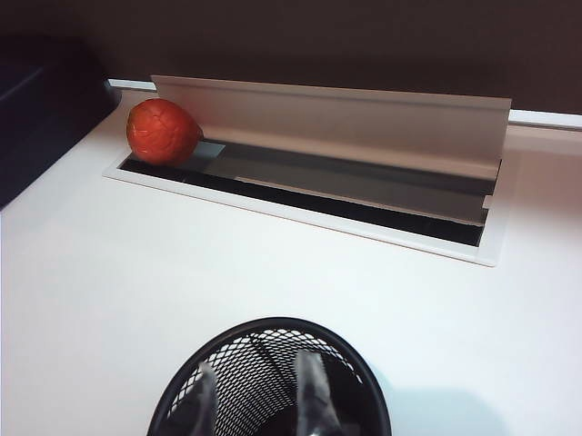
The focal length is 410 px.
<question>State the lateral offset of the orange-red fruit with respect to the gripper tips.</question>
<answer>left by 13.7cm</answer>
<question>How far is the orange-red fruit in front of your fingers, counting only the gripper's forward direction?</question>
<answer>34.7cm</answer>
